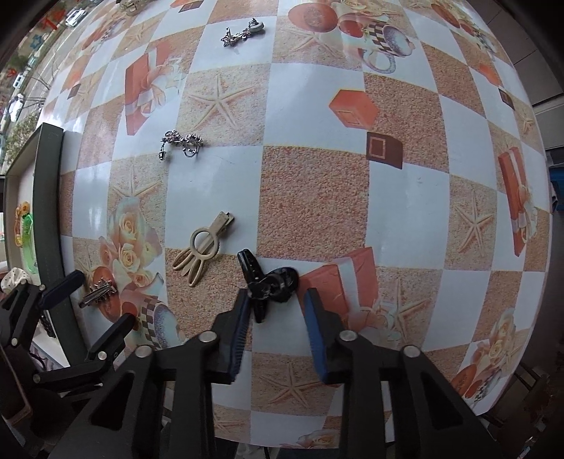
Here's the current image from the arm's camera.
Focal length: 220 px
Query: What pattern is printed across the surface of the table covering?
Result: The covering bears a checkered pattern of white and speckled brown squares, decorated with motifs such as starfish and flowers.
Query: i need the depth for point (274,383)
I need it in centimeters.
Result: 13.5
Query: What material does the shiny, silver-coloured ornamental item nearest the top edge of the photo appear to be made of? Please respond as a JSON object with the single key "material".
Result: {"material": "metal"}
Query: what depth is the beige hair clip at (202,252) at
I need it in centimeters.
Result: 12.7
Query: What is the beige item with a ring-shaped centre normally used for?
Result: It is normally used for holding hair in place.
